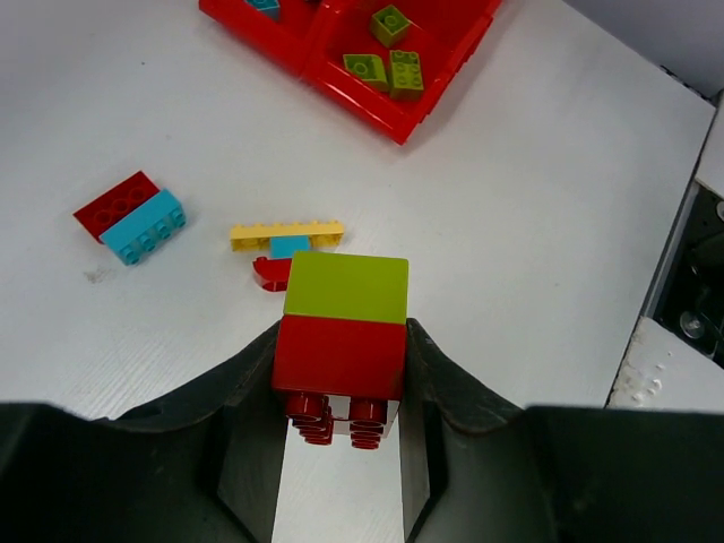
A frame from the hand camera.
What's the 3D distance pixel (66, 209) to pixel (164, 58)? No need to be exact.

177 millimeters.

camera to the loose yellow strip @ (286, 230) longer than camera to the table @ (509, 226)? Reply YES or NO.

NO.

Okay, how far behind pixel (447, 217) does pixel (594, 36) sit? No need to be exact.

131 millimeters.

